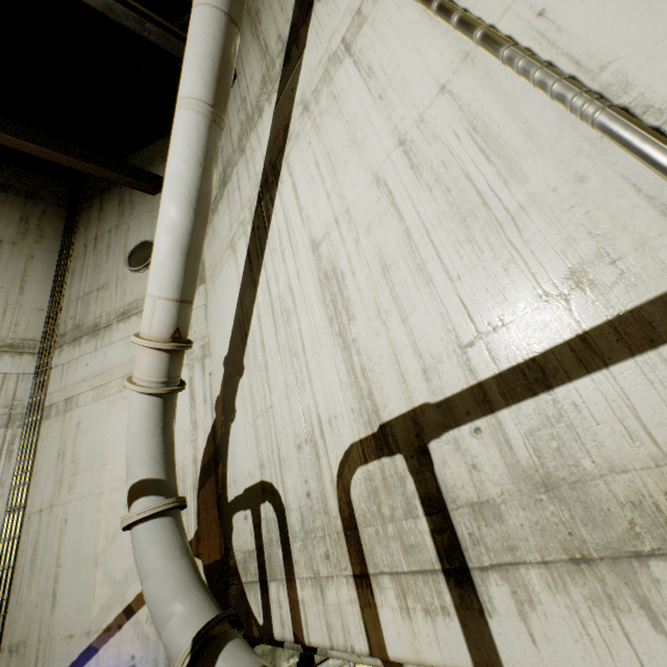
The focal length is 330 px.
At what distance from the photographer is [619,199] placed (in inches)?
59.1

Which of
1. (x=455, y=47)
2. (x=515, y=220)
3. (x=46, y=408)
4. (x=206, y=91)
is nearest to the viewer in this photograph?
(x=515, y=220)

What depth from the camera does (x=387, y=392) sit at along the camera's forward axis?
2445mm

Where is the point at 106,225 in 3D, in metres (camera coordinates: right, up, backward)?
(-5.61, 2.67, -8.25)

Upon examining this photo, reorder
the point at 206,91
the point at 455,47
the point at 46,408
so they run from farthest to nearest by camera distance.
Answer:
the point at 46,408
the point at 206,91
the point at 455,47

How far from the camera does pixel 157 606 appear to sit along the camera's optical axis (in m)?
3.07

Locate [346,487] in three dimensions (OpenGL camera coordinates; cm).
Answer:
(10, -123, -266)

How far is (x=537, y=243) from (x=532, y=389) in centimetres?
76

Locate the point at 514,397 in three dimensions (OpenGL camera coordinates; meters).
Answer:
(0.95, -0.34, -1.75)

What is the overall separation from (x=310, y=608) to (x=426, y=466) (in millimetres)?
1834

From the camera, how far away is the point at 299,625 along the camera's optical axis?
2.91 meters

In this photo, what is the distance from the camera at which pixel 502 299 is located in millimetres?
1860

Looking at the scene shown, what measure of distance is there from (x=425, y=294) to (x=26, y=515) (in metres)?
7.33

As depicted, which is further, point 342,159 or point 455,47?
point 342,159

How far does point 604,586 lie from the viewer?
1382 millimetres

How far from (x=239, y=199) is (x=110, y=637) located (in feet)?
20.9

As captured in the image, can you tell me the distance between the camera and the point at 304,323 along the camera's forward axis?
3439 millimetres

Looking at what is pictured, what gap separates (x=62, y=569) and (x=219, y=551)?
2.69 metres

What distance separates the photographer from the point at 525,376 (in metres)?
1.72

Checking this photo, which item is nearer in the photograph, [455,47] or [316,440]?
[455,47]

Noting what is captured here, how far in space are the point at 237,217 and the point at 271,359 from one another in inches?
110

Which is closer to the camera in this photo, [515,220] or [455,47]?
[515,220]

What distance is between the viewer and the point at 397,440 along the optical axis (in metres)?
2.32
